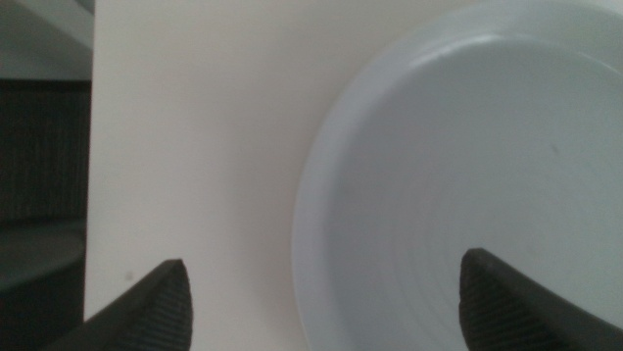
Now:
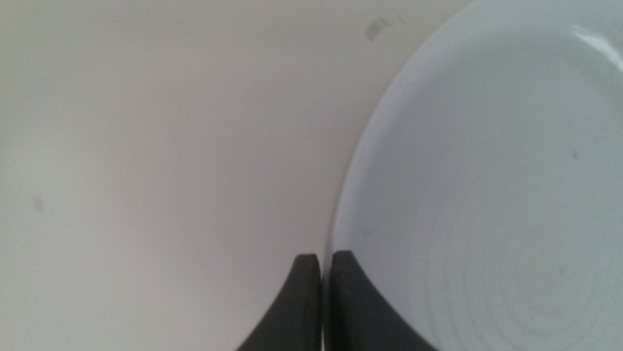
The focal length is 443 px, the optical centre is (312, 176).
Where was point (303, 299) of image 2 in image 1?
on the gripper
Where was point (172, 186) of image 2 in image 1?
[238, 234]
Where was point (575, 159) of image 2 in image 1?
out of view
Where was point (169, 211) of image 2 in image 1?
[235, 257]
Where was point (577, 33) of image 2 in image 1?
out of view
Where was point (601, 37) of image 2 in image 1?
out of view
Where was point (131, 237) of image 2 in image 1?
[200, 282]
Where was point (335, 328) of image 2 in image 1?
on the gripper
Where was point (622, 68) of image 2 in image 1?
out of view
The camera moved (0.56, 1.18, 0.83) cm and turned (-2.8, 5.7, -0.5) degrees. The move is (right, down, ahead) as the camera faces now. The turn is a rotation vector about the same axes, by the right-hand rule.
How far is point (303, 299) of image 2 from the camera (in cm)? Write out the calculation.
Same point in image 1: it moves with the camera, so can't triangulate
Estimated depth ~ 9.5 cm
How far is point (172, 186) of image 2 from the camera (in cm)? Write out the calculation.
Same point in image 1: (238, 234)
Lens distortion: small
With the camera's turn undone = (238, 234) rotated by (2.8, -5.7, 0.5) degrees = (192, 212)
Shift in y = 212 - 186 = 26 px
Pixels from centre = 212 - 176 = 36 px
Depth = (focal length * move down - pixels from centre * move ahead) / shift = (443 * 1.18 - 36 * 0.83) / 26 = (522.74 - 29.88) / 26 = 492.86 / 26 = 19.0 cm
